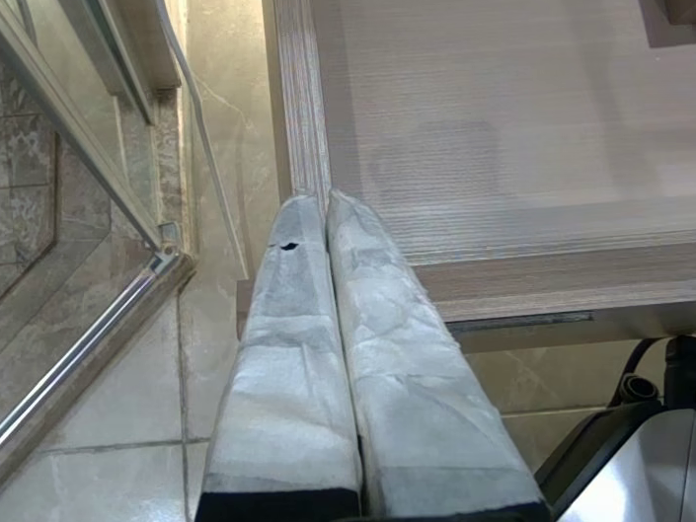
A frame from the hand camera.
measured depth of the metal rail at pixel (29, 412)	512mm.
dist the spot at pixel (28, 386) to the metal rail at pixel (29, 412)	22mm.
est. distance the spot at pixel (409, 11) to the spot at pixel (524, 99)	93mm.
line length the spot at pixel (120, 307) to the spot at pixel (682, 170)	435mm.
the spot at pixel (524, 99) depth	414mm.
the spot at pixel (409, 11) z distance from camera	417mm.
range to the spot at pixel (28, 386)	518mm.
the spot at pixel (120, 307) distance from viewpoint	547mm.
